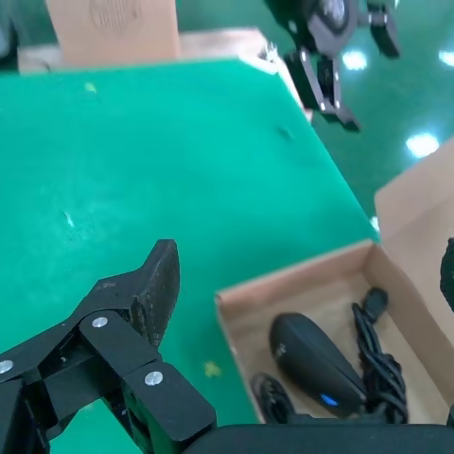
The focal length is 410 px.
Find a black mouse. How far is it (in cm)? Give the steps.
Position in the image: (312, 363)
Endpoints: (275, 320), (356, 412)
Span in the image = sqrt((356 - 275)^2 + (412 - 320)^2) = 123 px
Actual span ≈ 10.4 cm
Depth = focal length * actual span / span in the image = 410 * 10.4 / 123 = 34.7 cm
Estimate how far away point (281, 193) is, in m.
0.556
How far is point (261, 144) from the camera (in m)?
0.611
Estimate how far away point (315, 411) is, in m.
0.379
